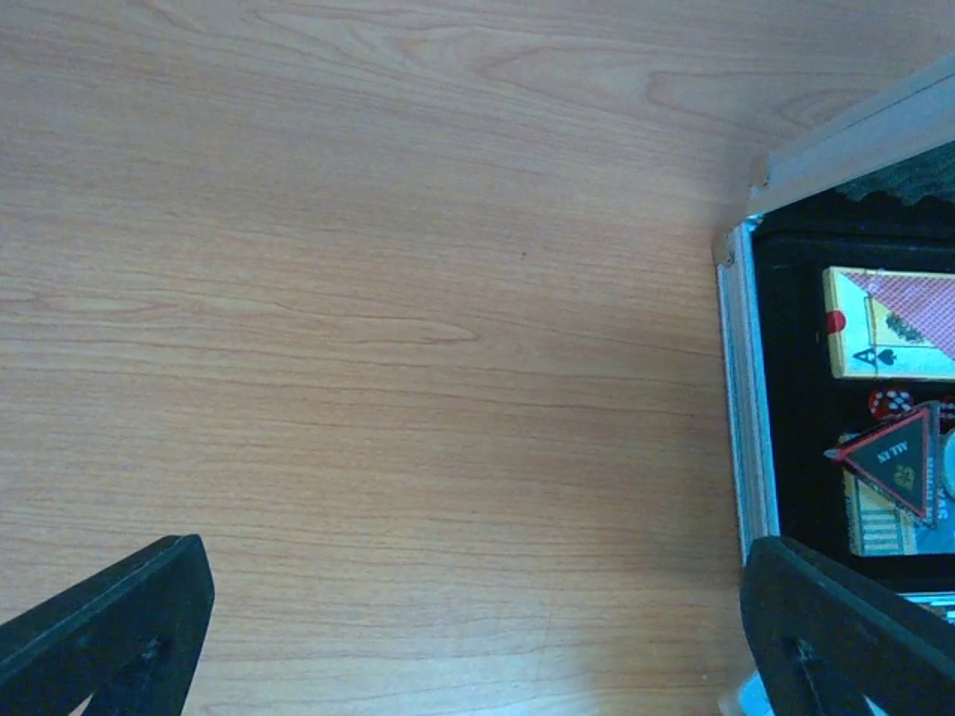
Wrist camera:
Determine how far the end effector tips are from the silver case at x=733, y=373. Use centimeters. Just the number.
28
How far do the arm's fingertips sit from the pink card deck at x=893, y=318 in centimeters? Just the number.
34
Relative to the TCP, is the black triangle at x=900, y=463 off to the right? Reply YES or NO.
YES.
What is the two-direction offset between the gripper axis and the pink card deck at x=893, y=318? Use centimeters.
right: 24; down: 5
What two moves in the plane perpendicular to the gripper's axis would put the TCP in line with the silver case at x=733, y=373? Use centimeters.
right: 15; down: 8
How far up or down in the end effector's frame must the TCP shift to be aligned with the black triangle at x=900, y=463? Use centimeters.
down: 11
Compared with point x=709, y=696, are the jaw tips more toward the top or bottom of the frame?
Top.
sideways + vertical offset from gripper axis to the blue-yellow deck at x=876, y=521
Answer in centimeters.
right: 22; down: 14
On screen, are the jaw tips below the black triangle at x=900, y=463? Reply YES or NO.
YES.
